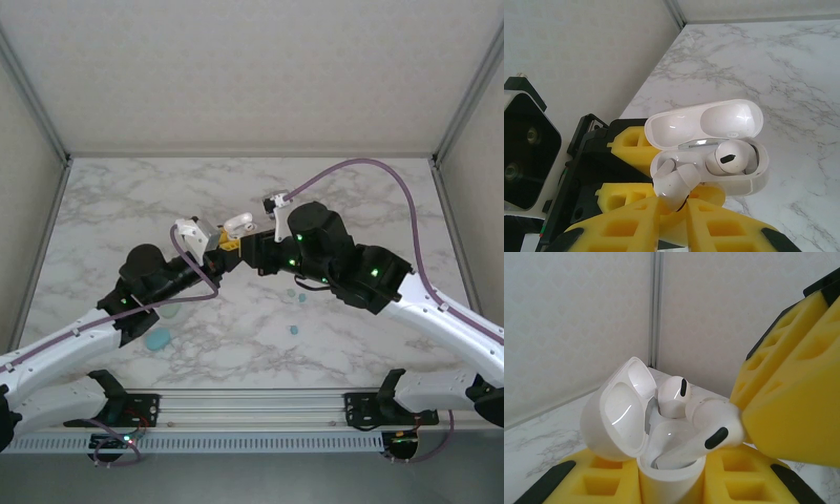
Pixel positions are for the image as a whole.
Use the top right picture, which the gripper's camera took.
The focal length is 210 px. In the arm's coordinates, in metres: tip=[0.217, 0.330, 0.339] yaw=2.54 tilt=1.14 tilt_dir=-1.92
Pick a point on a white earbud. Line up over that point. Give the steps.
White earbud: pixel (673, 185)
Where the gripper would land: (673, 206)
Gap right in the picture ≈ 0.004 m
Gap up in the picture ≈ 0.006 m
Picture right, in the arm's axes = (cos(yaw), sin(yaw)) = (cos(2.54), sin(2.54)) = (-0.824, 0.566)
Picture up, in the arm's axes = (-sin(yaw), cos(yaw)) = (-0.566, -0.824)
Move = gap right × picture right + gap up × picture up = 0.004 × (-0.824, 0.566) + 0.006 × (-0.566, -0.824) = (-0.007, -0.003) m
Goal = tip + move = (0.217, 0.330) + (-0.007, -0.003) = (0.210, 0.327) m
Length of the move = √((-0.007)² + (-0.003)²) = 0.008 m
Already lined up (within 0.02 m)? 0.008 < 0.02, so yes
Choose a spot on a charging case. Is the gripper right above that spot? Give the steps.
Charging case: pixel (750, 181)
Where the gripper would land: (673, 206)
Gap right in the picture ≈ 0.033 m
Gap up in the picture ≈ 0.010 m
Picture right, in the arm's axes = (cos(yaw), sin(yaw)) = (cos(2.54), sin(2.54)) = (-0.824, 0.566)
Picture up, in the arm's axes = (-sin(yaw), cos(yaw)) = (-0.566, -0.824)
Move = gap right × picture right + gap up × picture up = 0.033 × (-0.824, 0.566) + 0.010 × (-0.566, -0.824) = (-0.033, 0.010) m
Goal = tip + move = (0.217, 0.330) + (-0.033, 0.010) = (0.184, 0.340) m
Length of the move = √((-0.033)² + 0.010²) = 0.034 m
Lined up (within 0.02 m)? 0.034 ≥ 0.02, so no
